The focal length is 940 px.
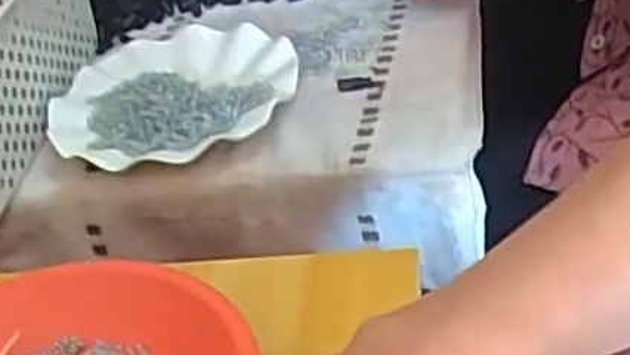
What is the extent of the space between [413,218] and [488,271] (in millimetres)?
260

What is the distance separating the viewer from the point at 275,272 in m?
0.485

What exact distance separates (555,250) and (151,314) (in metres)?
0.198

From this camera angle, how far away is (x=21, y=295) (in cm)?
45.4

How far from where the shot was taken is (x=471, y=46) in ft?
2.318

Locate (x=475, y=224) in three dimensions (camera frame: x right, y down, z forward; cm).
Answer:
(9.9, 2.9, 58.0)

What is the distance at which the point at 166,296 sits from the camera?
446 millimetres

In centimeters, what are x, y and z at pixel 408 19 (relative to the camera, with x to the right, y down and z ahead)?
(7.5, -12.5, 74.4)

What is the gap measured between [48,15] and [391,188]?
31.3 cm

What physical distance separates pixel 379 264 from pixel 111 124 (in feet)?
0.911

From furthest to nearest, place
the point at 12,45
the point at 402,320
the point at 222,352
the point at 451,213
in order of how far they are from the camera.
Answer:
the point at 12,45 > the point at 451,213 > the point at 222,352 > the point at 402,320

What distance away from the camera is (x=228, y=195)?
0.623 m

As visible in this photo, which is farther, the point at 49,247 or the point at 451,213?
the point at 49,247

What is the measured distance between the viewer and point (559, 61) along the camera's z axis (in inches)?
40.28

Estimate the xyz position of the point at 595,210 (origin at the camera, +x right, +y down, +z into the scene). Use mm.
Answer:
(106, 13, 356)

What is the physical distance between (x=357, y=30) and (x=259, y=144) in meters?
0.168

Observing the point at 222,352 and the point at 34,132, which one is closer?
the point at 222,352

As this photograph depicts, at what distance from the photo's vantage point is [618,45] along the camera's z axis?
2.517 ft

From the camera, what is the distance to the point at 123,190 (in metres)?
0.630

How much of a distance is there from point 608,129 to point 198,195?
0.311 meters

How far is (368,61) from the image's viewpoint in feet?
2.299

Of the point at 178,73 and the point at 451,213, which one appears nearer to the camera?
the point at 451,213

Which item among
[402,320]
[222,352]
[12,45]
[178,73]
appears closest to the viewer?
[402,320]
